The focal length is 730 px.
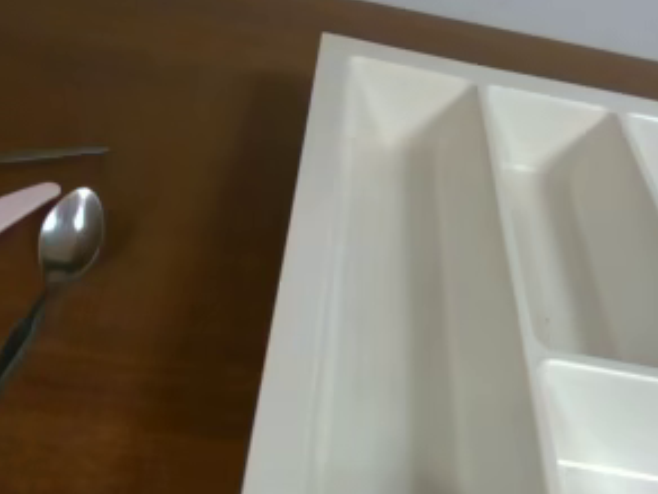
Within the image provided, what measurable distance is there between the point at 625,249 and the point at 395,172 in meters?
0.130

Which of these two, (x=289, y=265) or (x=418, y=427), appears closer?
(x=289, y=265)

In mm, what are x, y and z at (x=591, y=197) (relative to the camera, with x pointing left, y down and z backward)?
(-144, -27, -401)

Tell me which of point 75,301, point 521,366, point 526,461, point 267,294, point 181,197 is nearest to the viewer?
point 526,461

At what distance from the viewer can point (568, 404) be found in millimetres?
266

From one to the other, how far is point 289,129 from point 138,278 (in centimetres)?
15.1

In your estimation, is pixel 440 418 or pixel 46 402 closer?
pixel 46 402

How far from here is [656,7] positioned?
58.6 centimetres

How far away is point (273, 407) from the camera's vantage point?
21.9cm

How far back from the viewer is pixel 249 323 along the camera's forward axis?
0.314 meters

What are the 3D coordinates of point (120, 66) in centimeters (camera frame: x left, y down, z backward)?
(12.8, -11.1, -45.3)

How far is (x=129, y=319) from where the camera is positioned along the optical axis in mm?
305

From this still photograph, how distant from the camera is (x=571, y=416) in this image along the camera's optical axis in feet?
0.885

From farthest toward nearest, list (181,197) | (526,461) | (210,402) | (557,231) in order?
(557,231) > (181,197) > (210,402) > (526,461)

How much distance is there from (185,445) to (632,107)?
0.318 m

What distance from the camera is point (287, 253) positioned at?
0.269 meters

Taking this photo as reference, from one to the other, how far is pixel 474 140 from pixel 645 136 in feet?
0.379

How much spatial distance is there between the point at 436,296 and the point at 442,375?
0.048 meters

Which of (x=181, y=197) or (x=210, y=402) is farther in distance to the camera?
(x=181, y=197)

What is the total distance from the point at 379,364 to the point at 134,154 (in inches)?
6.99

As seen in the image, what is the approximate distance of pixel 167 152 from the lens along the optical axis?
1.300 ft

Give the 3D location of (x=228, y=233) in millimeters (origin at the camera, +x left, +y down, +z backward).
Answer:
(48, -6, -356)

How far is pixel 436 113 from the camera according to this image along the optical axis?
1.379 feet
